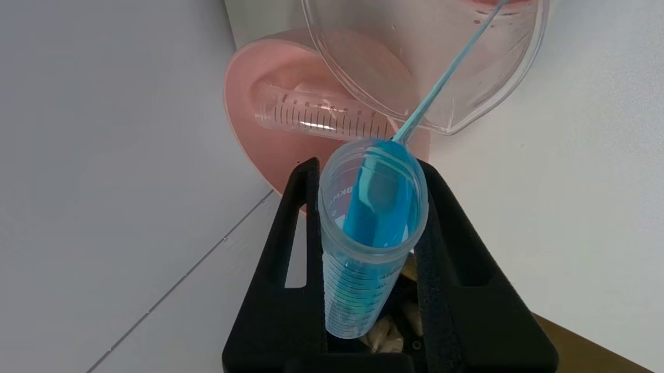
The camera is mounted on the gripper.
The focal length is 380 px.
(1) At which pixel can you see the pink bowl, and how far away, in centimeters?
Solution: (255, 145), 30.2 centimetres
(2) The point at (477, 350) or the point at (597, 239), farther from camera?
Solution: the point at (597, 239)
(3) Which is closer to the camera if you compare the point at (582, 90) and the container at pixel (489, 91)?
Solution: the container at pixel (489, 91)
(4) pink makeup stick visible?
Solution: nope
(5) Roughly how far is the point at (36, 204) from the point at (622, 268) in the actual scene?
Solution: ~39.9 centimetres
